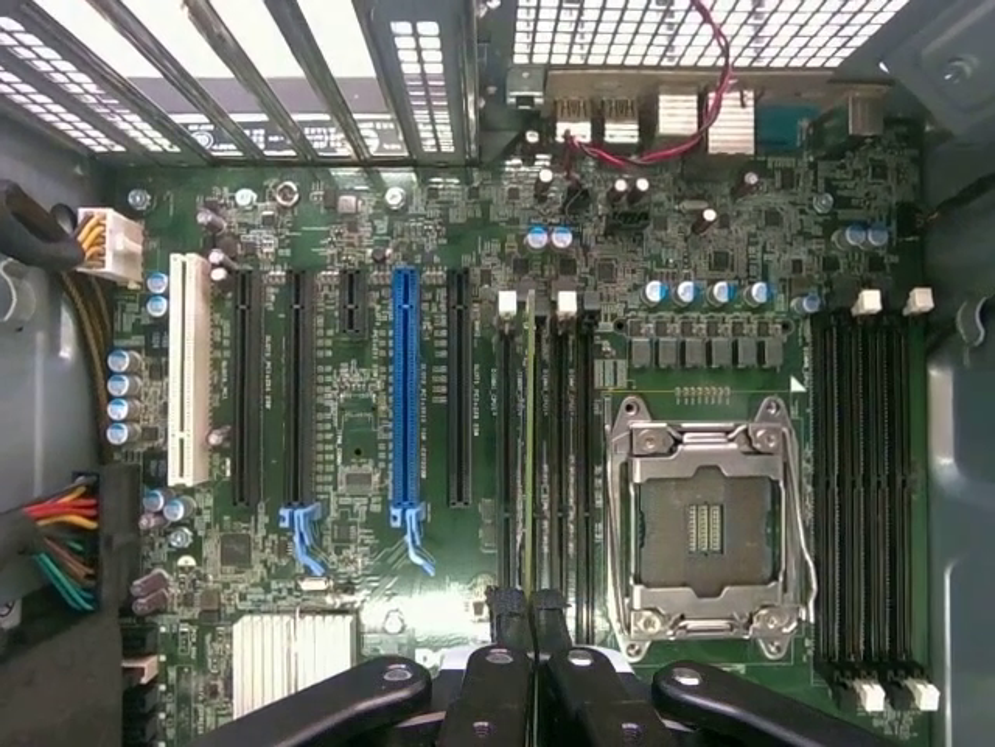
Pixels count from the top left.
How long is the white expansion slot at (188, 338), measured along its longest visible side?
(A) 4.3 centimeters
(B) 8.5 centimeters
B
